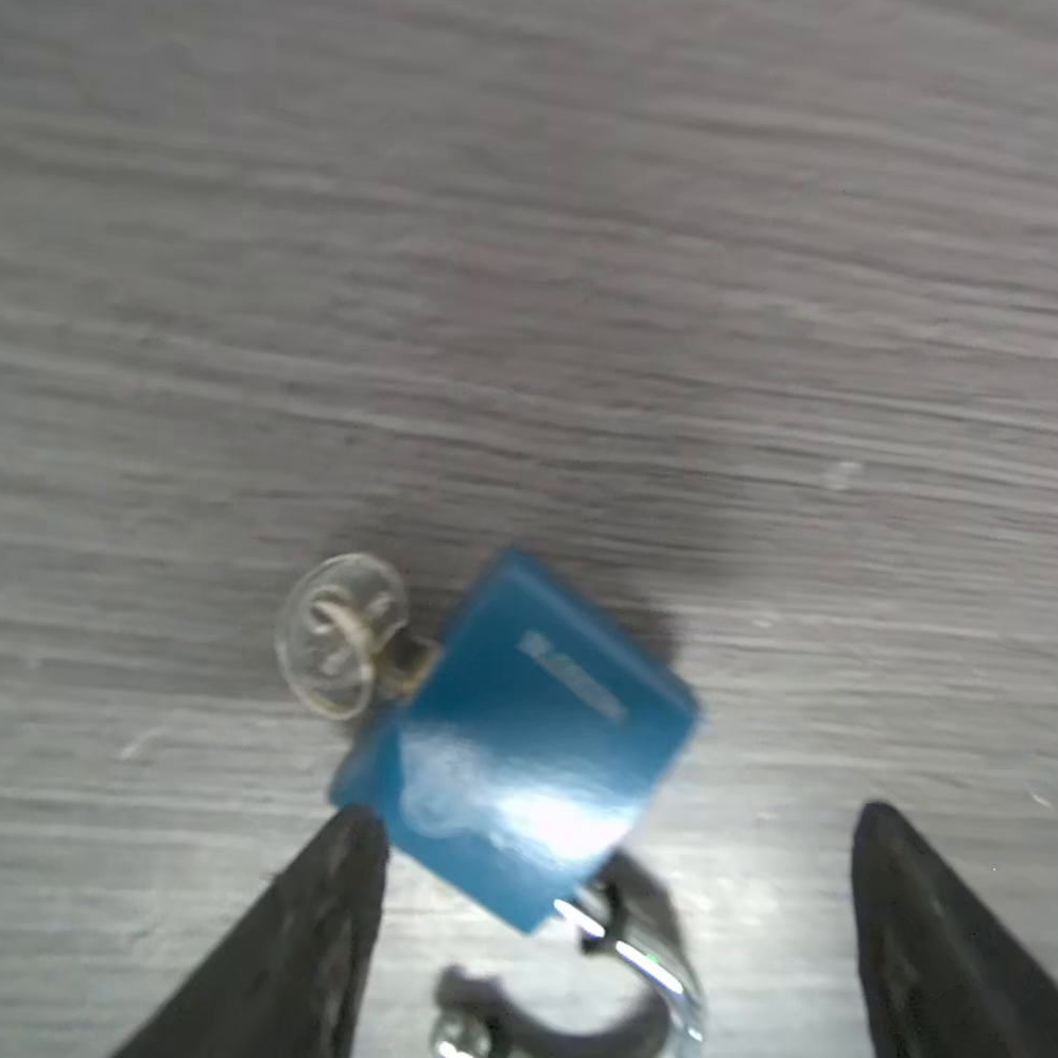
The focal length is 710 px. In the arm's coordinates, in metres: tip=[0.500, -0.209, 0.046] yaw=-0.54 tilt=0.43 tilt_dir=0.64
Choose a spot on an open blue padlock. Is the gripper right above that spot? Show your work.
Open blue padlock: at (521, 739)
Spot straight below the gripper: (586, 799)
Error right in the image ≈ -0.009 m
Error up in the image ≈ 0.010 m
Image right, in the arm's axes = (cos(yaw), sin(yaw)) = (cos(-0.54), sin(-0.54)) = (0.858, -0.514)
Image up, in the arm's axes = (-sin(yaw), cos(yaw)) = (0.514, 0.858)
Move = error right × image right + error up × image up = -0.009 × (0.858, -0.514) + 0.010 × (0.514, 0.858) = (-0.003, 0.013) m
Target = tip + move = (0.500, -0.209) + (-0.003, 0.013) = (0.497, -0.196) m
Length of the move = √((-0.003)² + 0.013²) = 0.013 m
Lined up (within 0.02 m)? 0.013 < 0.02, so yes
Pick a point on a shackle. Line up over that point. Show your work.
Shackle: at (687, 1010)
Spot straight below the gripper: (586, 799)
Error right in the image ≈ 0.019 m
Error up in the image ≈ -0.046 m
Image right, in the arm's axes = (cos(yaw), sin(yaw)) = (cos(-0.54), sin(-0.54)) = (0.858, -0.514)
Image up, in the arm's axes = (-sin(yaw), cos(yaw)) = (0.514, 0.858)
Move = error right × image right + error up × image up = 0.019 × (0.858, -0.514) + (-0.046) × (0.514, 0.858) = (-0.007, -0.049) m
Target = tip + move = (0.500, -0.209) + (-0.007, -0.049) = (0.493, -0.258) m
Length of the move = √((-0.007)² + (-0.049)²) = 0.049 m
Lined up already (within 0.02 m)? 0.049 ≥ 0.02, so no
